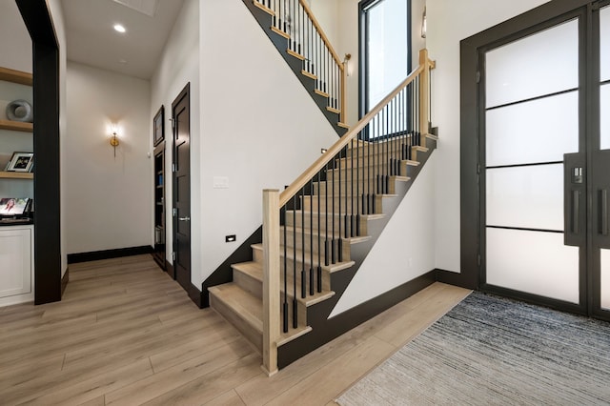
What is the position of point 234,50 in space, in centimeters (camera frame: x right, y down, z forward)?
(-81, -176, 298)

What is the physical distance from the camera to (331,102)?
4.03 m

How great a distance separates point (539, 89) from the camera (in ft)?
9.12

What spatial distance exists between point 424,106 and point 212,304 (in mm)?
3537

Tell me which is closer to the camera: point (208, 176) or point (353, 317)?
point (353, 317)

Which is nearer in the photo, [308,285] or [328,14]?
[308,285]

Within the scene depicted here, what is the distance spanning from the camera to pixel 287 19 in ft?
13.5

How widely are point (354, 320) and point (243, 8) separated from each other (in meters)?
3.64

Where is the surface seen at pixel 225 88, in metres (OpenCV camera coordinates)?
(-0.90, -1.29, 2.90)

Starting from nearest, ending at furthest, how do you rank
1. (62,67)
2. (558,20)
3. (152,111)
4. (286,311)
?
(286,311), (558,20), (62,67), (152,111)

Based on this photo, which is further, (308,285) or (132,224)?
(132,224)

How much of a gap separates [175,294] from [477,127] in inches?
167

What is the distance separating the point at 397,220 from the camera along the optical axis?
2.81m

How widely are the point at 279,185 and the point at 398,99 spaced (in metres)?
1.77

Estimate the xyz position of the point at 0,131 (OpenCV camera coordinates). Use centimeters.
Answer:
(-378, -89, 320)

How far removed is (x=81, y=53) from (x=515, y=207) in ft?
22.9

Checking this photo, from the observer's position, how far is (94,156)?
4965mm

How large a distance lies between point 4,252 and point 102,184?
2489mm

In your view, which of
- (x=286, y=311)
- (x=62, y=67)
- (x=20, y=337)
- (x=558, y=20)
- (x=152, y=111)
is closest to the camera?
(x=286, y=311)

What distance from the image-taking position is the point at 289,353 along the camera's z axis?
1827 mm

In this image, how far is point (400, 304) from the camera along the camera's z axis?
2.81m

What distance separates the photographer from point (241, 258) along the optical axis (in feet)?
10.1

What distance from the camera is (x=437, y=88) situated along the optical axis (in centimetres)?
349
